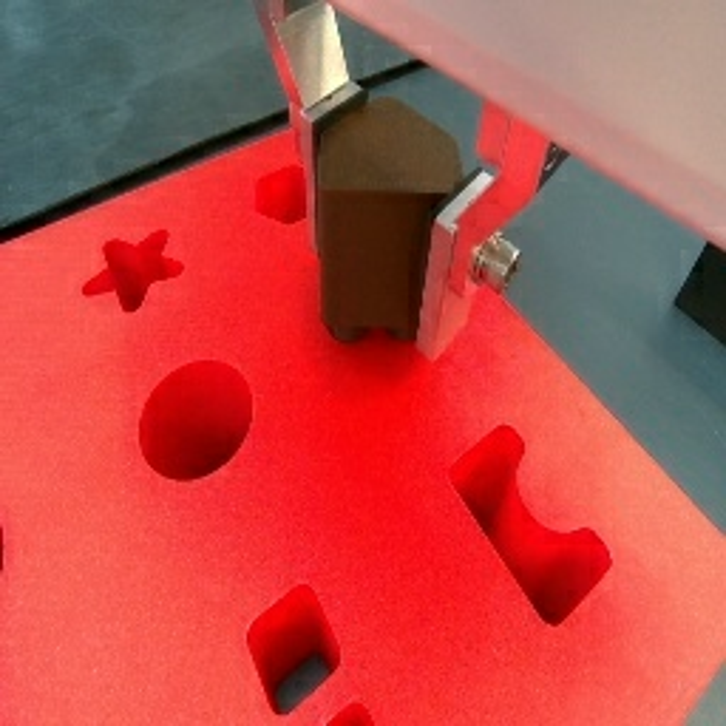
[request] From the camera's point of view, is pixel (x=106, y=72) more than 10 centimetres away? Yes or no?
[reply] Yes.
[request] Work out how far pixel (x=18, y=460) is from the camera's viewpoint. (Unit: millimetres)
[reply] ~133 millimetres.
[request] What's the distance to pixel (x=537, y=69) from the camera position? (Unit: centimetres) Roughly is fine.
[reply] ~6 centimetres.
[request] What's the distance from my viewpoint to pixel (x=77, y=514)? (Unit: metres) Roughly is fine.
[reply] ~0.12 metres.
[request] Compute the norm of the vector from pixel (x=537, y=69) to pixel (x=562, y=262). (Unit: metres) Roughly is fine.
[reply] ~0.21 metres.
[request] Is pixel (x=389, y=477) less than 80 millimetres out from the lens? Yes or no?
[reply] No.
